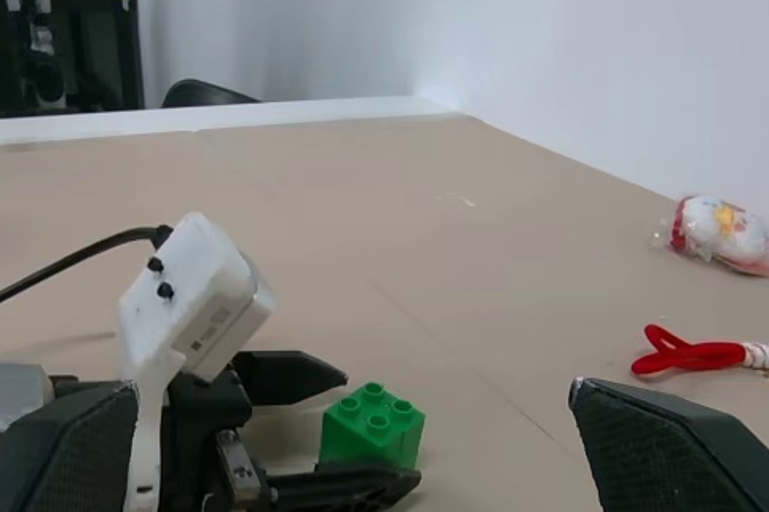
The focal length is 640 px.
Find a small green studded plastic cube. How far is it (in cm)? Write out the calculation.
Pixel: (372, 423)
Endpoints: (322, 420), (421, 428)
Apparent size = sqrt((421 - 322)**2 + (428 - 420)**2) = 99 px
Actual size ~ 4.0 cm
Depth = focal length * actual size / apparent size = 640 * 4.0 / 99 = 25.9 cm
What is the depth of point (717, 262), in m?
0.490
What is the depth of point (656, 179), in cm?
62.8
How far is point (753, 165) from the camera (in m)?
0.542
